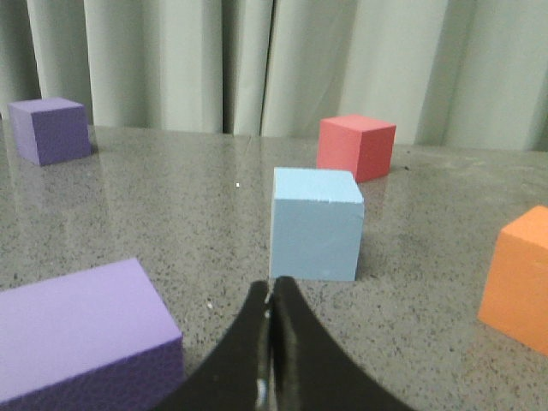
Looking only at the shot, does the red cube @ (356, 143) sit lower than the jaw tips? no
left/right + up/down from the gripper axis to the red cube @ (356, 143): 8.6 cm to the right, 3.5 cm down
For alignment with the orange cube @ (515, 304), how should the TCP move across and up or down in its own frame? 13.5 cm to the right, 7.2 cm down
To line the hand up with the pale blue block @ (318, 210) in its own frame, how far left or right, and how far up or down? 2.7 cm to the right, 3.4 cm down
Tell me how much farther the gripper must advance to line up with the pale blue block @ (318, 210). 15.4 cm
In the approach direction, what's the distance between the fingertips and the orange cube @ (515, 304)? 10.8 cm
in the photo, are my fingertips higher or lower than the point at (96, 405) higher
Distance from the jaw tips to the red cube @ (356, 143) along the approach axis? 34.5 cm
